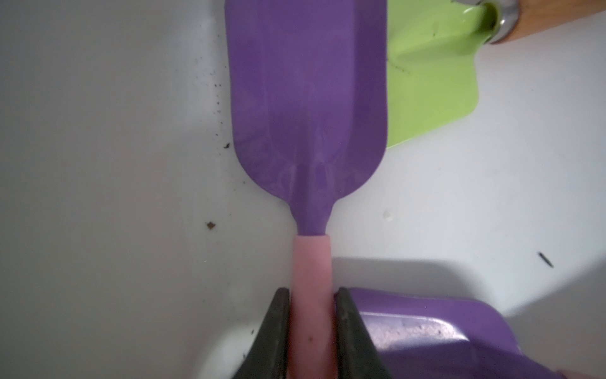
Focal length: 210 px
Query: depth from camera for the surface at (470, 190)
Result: 10.2 centimetres.
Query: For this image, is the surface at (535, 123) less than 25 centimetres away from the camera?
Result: Yes.
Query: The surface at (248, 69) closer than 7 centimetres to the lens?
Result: No.
